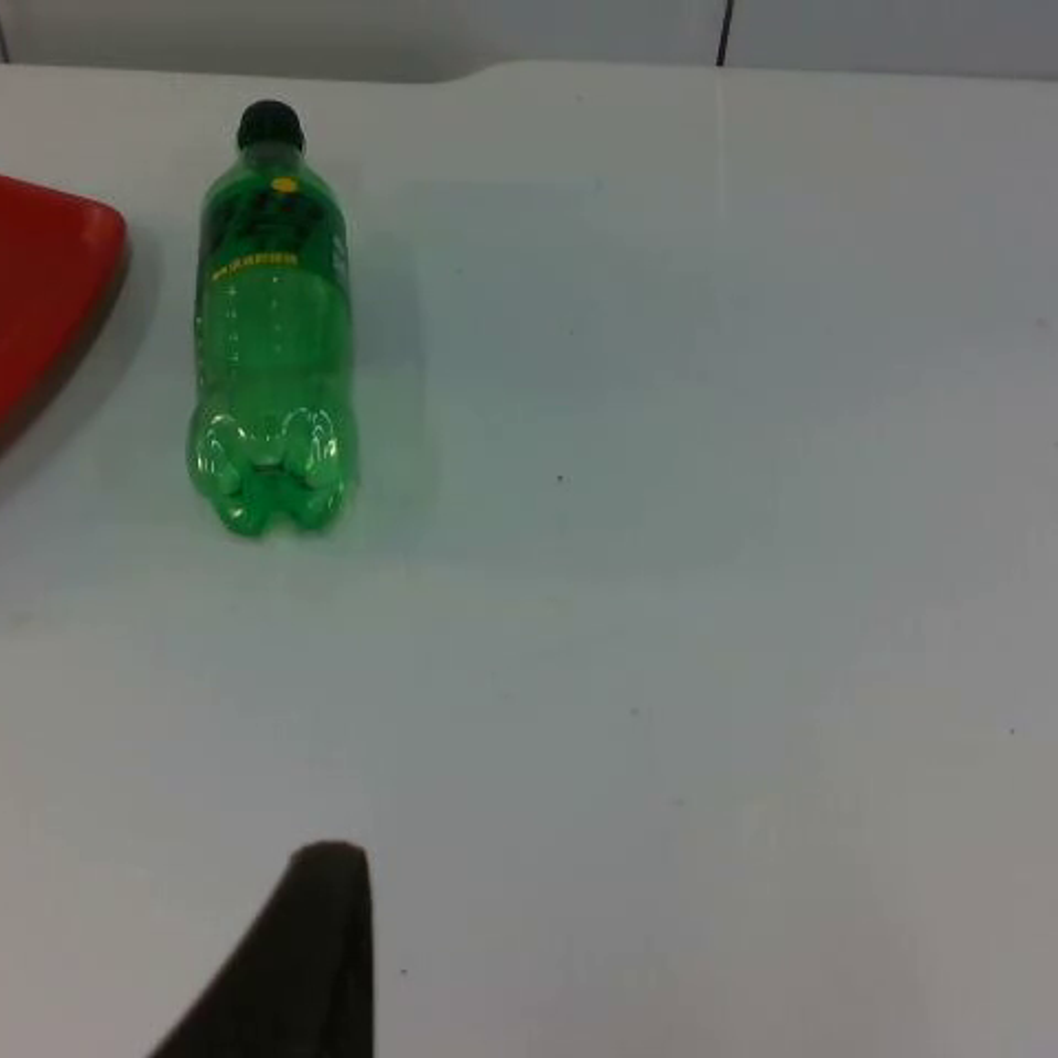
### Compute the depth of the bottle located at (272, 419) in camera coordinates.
18.9 in

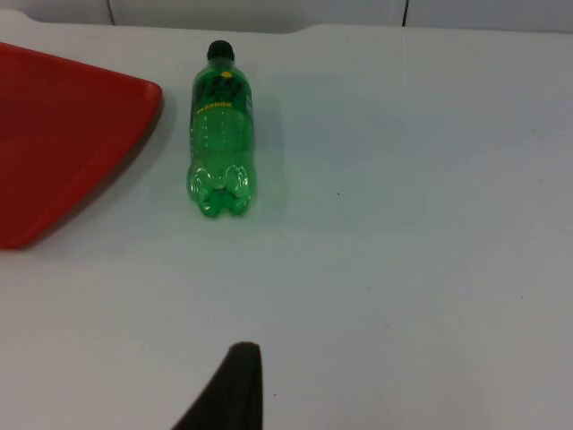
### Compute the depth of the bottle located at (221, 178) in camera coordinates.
18.8 in

